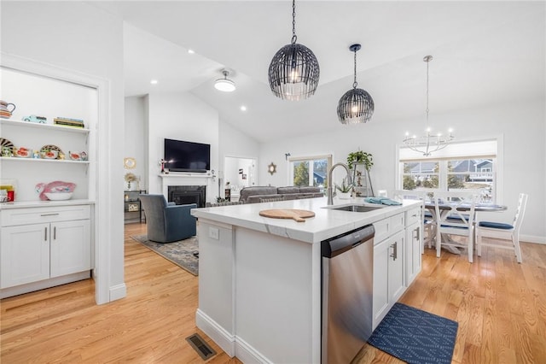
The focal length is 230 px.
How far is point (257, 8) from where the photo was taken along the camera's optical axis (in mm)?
2096

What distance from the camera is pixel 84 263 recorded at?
2.57 meters

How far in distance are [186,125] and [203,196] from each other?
7.05 feet

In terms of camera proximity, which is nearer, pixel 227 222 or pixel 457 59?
pixel 227 222

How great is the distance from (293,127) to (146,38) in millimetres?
4726

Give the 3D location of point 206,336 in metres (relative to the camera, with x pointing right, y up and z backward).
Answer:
(-0.49, -1.13, -1.71)

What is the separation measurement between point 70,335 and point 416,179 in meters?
6.47

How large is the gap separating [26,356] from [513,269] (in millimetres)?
4902

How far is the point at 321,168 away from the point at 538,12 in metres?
5.49

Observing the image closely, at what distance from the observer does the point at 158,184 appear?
20.8 feet

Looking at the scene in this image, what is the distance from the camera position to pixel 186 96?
269 inches

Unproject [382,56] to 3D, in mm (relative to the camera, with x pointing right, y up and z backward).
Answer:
(1318, 1503, -2811)

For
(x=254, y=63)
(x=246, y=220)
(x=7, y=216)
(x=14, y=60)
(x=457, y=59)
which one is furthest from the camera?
(x=457, y=59)

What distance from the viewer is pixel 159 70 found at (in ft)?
15.9

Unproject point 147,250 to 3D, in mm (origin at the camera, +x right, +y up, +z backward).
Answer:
(-1996, -1089, -3707)

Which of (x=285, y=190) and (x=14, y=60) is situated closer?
(x=14, y=60)

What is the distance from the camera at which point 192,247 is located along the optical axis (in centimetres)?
382

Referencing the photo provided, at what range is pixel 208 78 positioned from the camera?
19.1ft

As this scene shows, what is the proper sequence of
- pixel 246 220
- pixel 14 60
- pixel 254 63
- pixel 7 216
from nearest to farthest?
pixel 246 220
pixel 14 60
pixel 7 216
pixel 254 63

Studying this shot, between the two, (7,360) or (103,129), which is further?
(103,129)

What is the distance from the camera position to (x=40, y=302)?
7.04 ft

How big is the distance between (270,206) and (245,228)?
1.97 ft

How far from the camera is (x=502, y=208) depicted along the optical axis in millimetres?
3383
